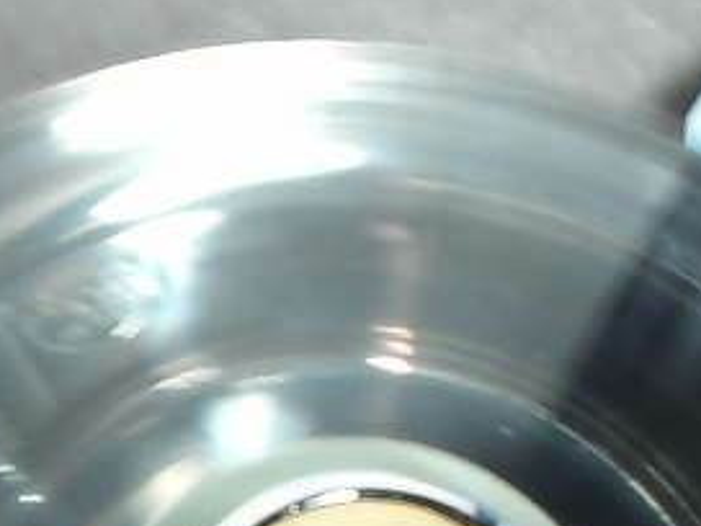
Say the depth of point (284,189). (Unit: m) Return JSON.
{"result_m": 0.219}
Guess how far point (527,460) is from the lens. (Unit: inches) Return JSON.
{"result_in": 9.4}
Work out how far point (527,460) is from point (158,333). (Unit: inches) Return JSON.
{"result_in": 3.1}
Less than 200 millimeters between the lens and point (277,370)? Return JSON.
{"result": false}
